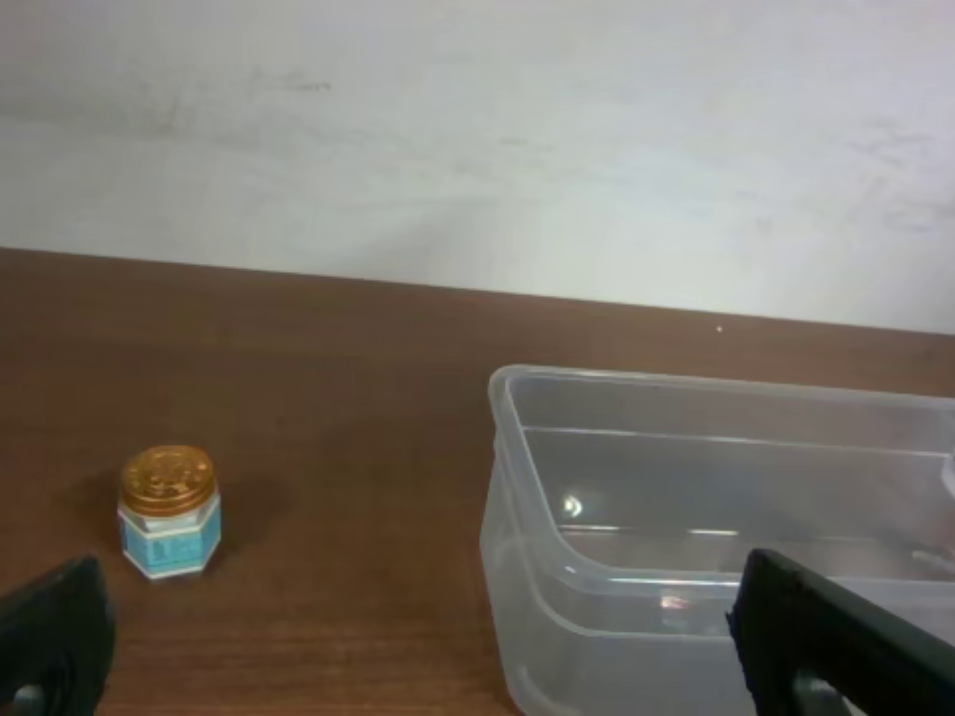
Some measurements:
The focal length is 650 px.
Best lateral move for the gripper to line up with the container at 663,474: right.
The horizontal direction the jar at 170,498 must move in the image to reach the container at 663,474 is right.
